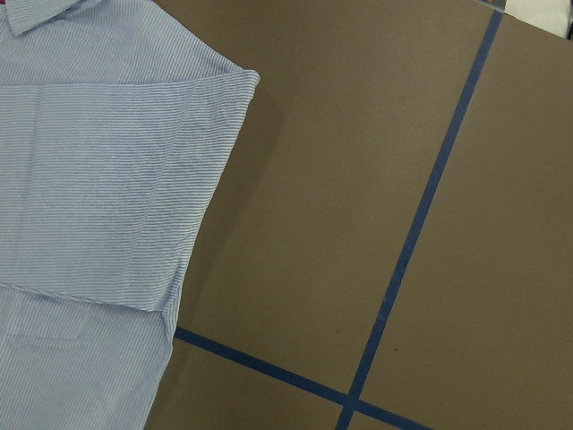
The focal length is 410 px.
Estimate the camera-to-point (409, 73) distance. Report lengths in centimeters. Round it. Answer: 40
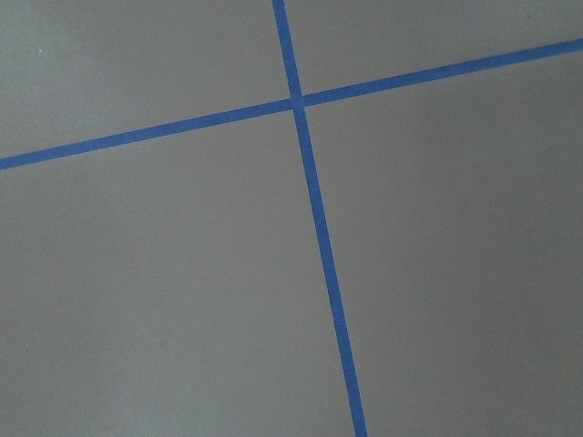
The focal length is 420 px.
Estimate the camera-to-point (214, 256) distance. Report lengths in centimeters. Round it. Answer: 37
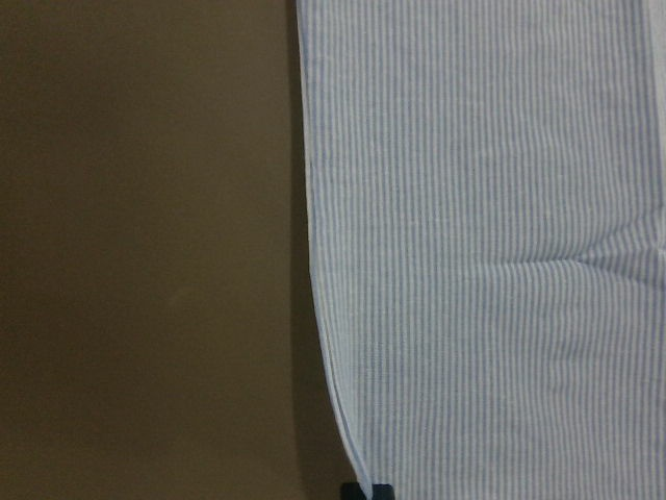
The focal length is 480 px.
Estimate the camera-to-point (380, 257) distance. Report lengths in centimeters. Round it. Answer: 17
